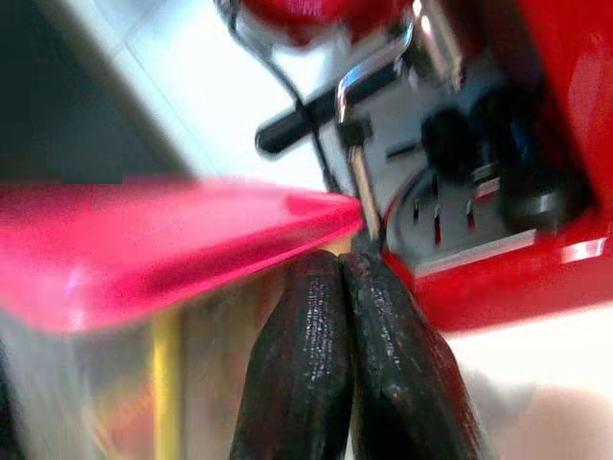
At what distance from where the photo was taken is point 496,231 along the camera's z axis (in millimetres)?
230

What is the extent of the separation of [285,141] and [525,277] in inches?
7.25

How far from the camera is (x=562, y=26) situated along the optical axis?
15.0 centimetres

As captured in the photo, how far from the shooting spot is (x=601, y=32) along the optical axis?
5.54 inches

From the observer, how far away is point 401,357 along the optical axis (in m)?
0.060

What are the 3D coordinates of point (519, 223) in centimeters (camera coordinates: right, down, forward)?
(12.0, -0.1, 21.3)

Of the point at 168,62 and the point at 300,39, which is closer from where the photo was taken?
the point at 300,39

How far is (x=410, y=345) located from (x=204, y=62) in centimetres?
47.7

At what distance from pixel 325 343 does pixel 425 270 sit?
189mm

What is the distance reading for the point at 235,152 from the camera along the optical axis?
516mm

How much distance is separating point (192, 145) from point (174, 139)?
0.097ft

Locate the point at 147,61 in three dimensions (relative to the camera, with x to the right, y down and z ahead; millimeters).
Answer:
(-201, -210, 495)

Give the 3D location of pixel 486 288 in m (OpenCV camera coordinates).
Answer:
(0.101, 0.035, 0.212)

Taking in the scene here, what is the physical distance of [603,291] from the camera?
188 mm

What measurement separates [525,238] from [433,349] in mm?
177

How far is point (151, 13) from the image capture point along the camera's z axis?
459 mm

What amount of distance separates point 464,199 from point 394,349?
0.262m

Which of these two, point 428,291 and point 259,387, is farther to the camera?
point 428,291

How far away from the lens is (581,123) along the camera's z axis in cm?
16.8

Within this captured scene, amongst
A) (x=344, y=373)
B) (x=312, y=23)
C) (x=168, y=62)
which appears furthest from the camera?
(x=168, y=62)

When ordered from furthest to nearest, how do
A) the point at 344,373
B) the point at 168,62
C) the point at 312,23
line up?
the point at 168,62 → the point at 312,23 → the point at 344,373

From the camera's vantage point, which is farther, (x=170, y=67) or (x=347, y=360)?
(x=170, y=67)

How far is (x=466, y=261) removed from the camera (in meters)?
0.223
